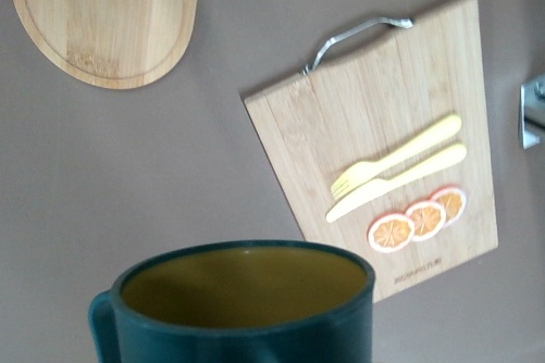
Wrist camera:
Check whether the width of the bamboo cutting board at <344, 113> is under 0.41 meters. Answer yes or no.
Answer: Yes
